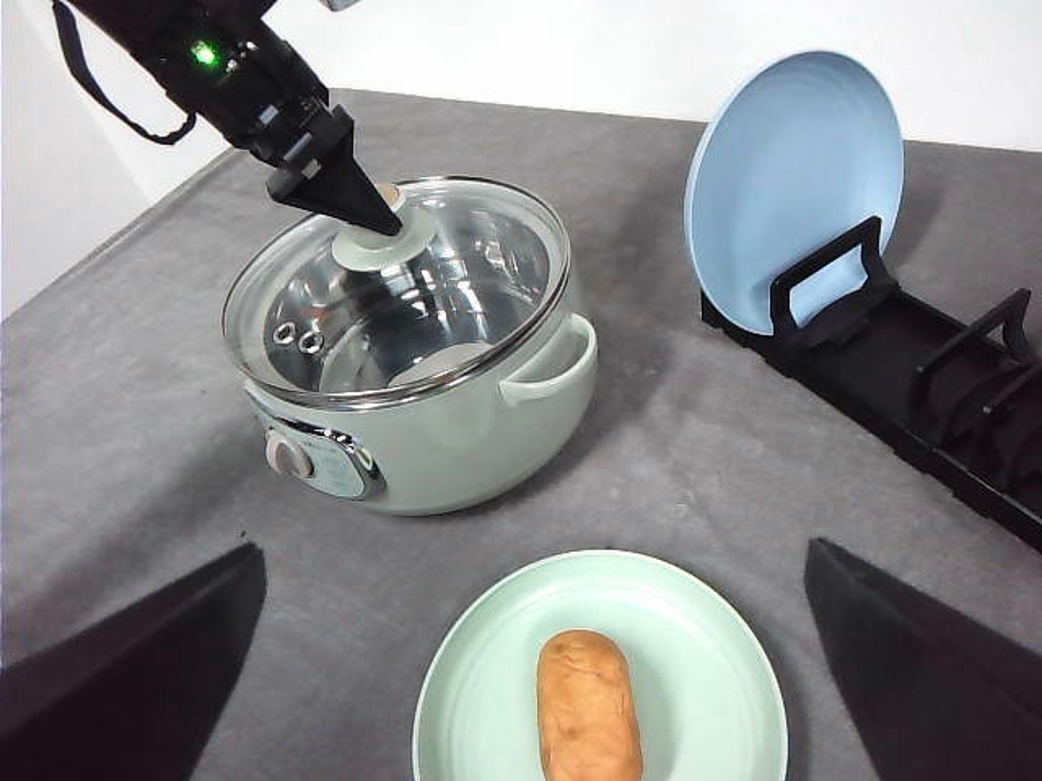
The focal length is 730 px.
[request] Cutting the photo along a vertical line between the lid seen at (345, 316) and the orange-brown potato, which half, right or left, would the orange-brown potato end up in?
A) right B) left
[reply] A)
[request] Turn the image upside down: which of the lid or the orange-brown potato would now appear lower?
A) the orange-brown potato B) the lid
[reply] B)
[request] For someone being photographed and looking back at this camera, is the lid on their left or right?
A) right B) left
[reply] A)
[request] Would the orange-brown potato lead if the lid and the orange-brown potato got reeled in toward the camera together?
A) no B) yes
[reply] B)
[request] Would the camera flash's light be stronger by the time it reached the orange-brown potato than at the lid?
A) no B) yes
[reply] B)
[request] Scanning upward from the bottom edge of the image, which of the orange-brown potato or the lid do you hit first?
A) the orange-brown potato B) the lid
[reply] A)
